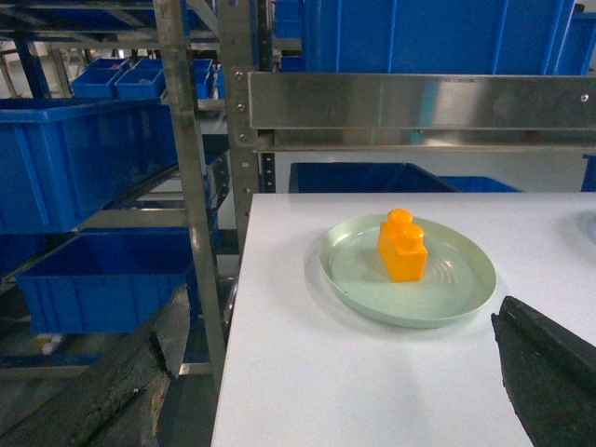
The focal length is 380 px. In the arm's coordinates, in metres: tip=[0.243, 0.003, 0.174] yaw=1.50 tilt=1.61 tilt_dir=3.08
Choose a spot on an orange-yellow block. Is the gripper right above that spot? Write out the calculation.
Orange-yellow block: pixel (400, 246)
Spot straight below the gripper: below the picture
Gap right in the picture ~ 0.083 m
Gap up in the picture ~ 0.243 m
Picture right, in the arm's axes = (cos(yaw), sin(yaw)) = (cos(1.50), sin(1.50)) = (0.071, 0.997)
Picture up, in the arm's axes = (-sin(yaw), cos(yaw)) = (-0.997, 0.071)
Move = gap right * picture right + gap up * picture up = 0.083 * (0.071, 0.997) + 0.243 * (-0.997, 0.071) = (-0.236, 0.100) m
New position = tip + move = (0.243, 0.003) + (-0.236, 0.100) = (0.007, 0.103) m
Distance to move = sqrt((-0.236)**2 + 0.100**2) = 0.256 m
Lined up (within 0.02 m)? 0.256 >= 0.02, so no
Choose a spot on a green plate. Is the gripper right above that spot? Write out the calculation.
Green plate: pixel (458, 283)
Spot straight below the gripper: below the picture
Gap right in the picture ~ 0.146 m
Gap up in the picture ~ 0.236 m
Picture right, in the arm's axes = (cos(yaw), sin(yaw)) = (cos(1.50), sin(1.50)) = (0.071, 0.997)
Picture up, in the arm's axes = (-sin(yaw), cos(yaw)) = (-0.997, 0.071)
Move = gap right * picture right + gap up * picture up = 0.146 * (0.071, 0.997) + 0.236 * (-0.997, 0.071) = (-0.225, 0.162) m
New position = tip + move = (0.243, 0.003) + (-0.225, 0.162) = (0.018, 0.165) m
Distance to move = sqrt((-0.225)**2 + 0.162**2) = 0.277 m
Lined up (within 0.02 m)? 0.277 >= 0.02, so no
